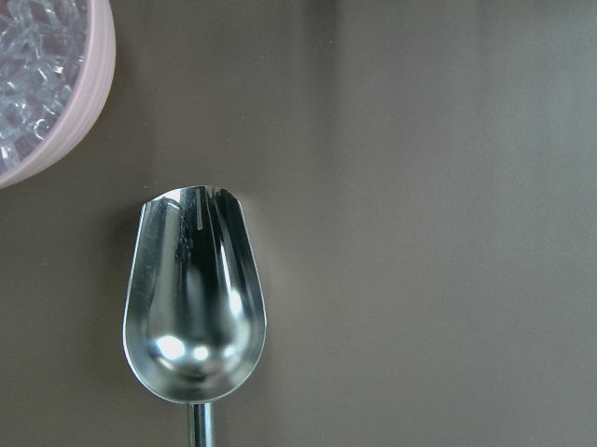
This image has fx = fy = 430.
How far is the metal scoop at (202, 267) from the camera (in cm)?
29.1
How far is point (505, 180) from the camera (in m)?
0.31
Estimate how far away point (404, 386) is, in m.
0.33
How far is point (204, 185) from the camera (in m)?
0.32
